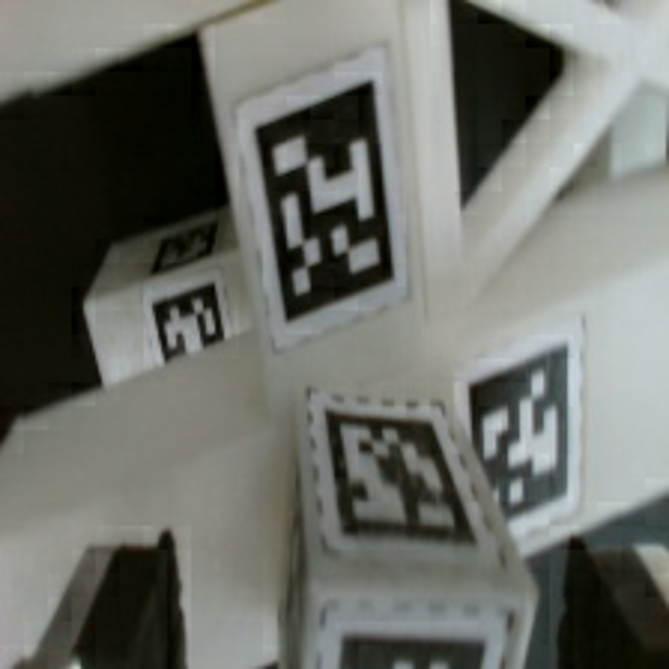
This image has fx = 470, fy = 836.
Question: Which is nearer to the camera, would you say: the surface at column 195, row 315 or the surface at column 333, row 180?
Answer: The surface at column 333, row 180 is closest.

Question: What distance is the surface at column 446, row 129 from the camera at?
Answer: 0.078 m, roughly.

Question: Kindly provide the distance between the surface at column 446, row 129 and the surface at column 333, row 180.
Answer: Somewhere around 0.020 m.

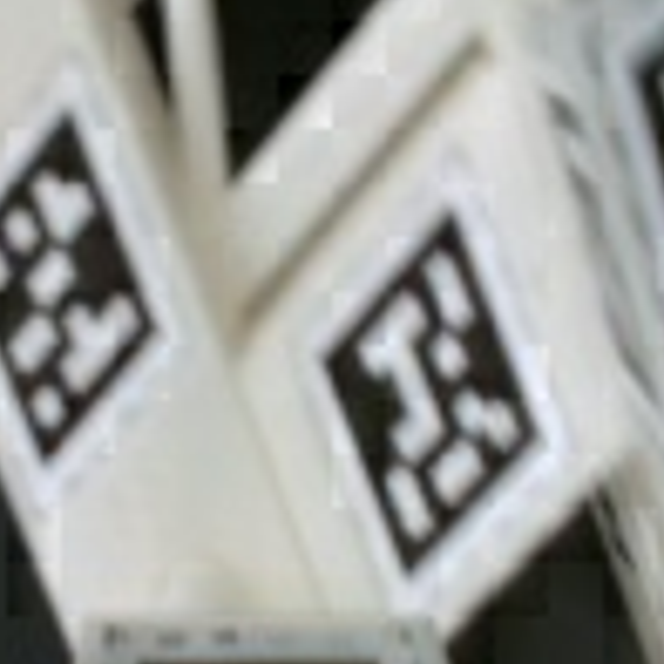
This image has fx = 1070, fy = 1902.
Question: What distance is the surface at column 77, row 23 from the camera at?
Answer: 0.138 m, roughly.

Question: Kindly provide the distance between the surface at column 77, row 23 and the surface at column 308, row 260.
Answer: Somewhere around 0.036 m.

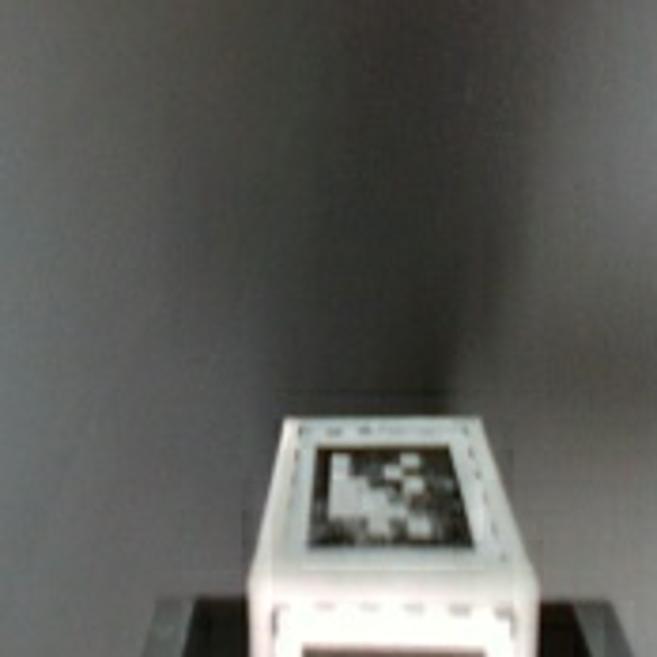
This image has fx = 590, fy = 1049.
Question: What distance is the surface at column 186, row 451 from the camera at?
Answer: 0.108 m, roughly.

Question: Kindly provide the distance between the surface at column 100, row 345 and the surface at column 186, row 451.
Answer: Somewhere around 0.018 m.

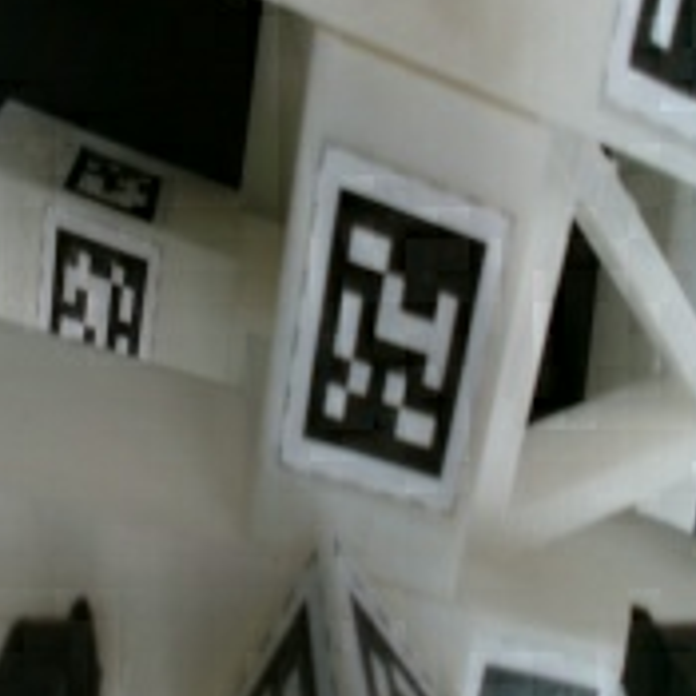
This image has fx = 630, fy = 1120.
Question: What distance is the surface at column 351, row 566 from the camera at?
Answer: 0.080 m, roughly.

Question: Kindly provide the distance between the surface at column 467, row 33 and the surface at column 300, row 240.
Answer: Somewhere around 0.022 m.

